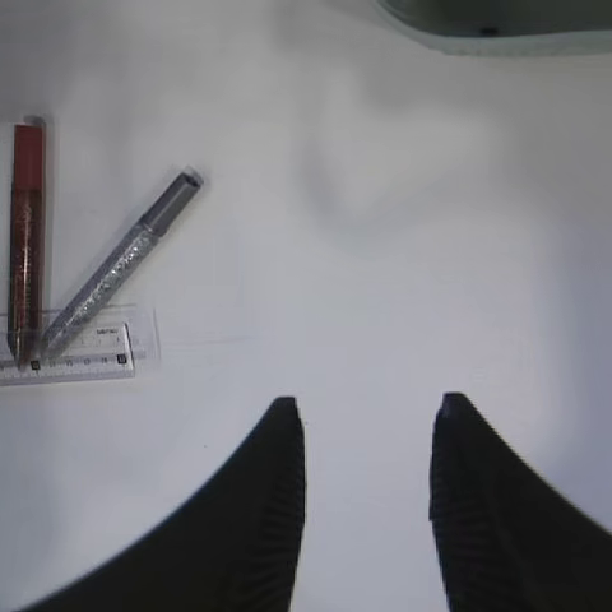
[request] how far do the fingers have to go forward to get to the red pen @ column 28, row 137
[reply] 226 millimetres or so.
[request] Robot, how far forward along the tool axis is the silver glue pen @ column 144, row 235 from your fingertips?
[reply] Still 199 millimetres.
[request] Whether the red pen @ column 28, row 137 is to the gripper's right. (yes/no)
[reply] No.
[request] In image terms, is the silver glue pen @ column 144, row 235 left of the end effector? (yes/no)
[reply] Yes.
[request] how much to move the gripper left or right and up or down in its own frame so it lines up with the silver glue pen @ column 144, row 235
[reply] It's 106 millimetres to the left and 36 millimetres down in the gripper's frame.
